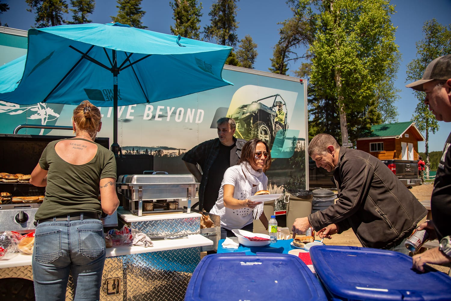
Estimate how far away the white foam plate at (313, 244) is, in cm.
233.8
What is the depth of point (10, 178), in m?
2.527
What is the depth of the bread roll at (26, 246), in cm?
214.1
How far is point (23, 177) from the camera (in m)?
2.572
